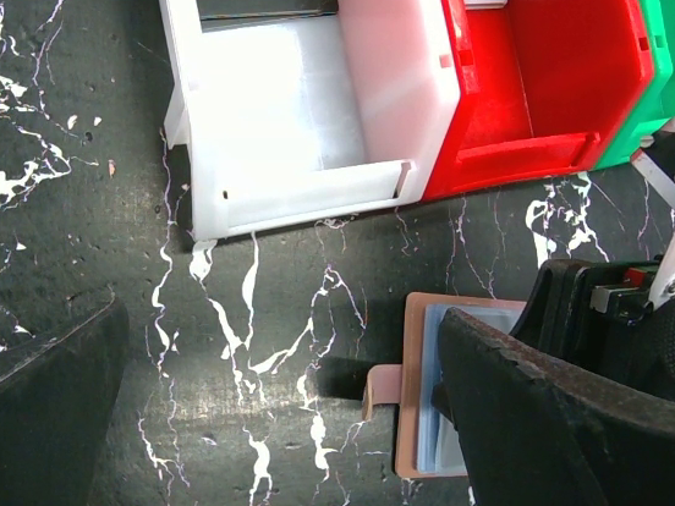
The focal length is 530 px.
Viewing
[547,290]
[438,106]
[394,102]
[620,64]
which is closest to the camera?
[547,290]

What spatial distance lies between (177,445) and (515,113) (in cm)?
28.2

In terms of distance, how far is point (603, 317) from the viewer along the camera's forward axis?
0.684ft

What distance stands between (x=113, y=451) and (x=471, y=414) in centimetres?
19.2

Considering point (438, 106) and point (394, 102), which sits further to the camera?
point (394, 102)

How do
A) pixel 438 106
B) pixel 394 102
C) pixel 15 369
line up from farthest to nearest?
pixel 394 102 → pixel 438 106 → pixel 15 369

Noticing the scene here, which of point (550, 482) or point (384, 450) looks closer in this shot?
point (550, 482)

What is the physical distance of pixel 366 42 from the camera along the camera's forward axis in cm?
28.1

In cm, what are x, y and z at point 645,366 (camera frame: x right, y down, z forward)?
(11.0, 4.1, 20.0)

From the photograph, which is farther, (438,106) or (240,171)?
(240,171)

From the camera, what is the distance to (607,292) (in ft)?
0.65

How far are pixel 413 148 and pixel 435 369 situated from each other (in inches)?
5.04

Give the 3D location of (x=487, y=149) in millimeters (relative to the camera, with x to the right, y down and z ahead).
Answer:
(77, -54, 281)

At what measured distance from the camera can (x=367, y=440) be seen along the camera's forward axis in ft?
0.97

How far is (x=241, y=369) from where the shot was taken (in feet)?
0.89

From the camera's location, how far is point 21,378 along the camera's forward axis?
86 millimetres

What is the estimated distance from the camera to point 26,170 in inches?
9.29

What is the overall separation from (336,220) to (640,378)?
0.16 meters

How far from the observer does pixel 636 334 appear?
0.20 m

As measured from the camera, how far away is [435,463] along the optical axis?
0.30m

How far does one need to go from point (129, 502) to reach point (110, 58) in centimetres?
21.9

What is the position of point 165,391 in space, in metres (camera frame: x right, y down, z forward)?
(-0.086, 0.069, 0.256)

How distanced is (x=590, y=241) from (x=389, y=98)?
0.19 metres
